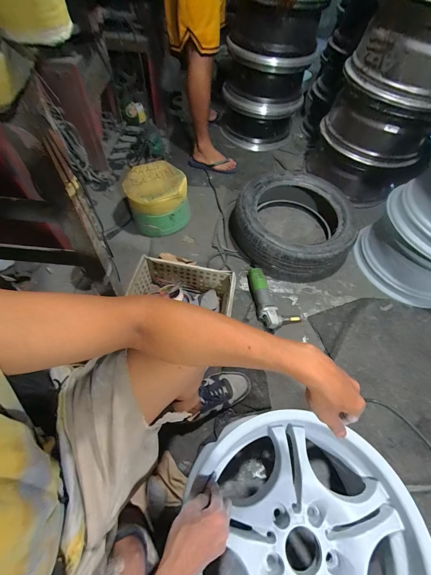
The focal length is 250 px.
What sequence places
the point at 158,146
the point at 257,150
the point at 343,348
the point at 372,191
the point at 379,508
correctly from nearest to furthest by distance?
the point at 379,508 < the point at 343,348 < the point at 372,191 < the point at 158,146 < the point at 257,150

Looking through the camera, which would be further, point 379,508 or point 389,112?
point 389,112

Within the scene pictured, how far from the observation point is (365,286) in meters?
1.020

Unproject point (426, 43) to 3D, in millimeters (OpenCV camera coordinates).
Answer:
(694, -802, 815)

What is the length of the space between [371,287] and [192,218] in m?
0.802

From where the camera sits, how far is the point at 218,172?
1342 millimetres

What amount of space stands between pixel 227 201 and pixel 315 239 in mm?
456

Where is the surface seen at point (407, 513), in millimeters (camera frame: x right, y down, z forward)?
(380, 445, 489)

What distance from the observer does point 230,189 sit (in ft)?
4.145

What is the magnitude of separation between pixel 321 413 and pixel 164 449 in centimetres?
54.0

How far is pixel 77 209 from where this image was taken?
478mm

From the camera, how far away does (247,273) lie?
100.1cm

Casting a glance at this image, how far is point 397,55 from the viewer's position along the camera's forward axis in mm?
858

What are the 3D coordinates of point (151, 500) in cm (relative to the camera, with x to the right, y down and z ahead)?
(-16.2, 53.7, 62.5)

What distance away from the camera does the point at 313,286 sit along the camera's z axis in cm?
100.2

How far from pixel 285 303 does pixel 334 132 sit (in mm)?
840

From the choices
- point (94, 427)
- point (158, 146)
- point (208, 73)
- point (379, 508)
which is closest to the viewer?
point (94, 427)

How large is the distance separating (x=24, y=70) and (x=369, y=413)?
107.0 cm

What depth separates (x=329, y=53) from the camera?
1.432 metres

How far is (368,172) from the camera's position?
3.766ft

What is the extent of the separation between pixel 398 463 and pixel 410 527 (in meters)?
0.249

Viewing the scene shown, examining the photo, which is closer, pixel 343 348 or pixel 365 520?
pixel 365 520

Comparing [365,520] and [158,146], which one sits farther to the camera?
[158,146]
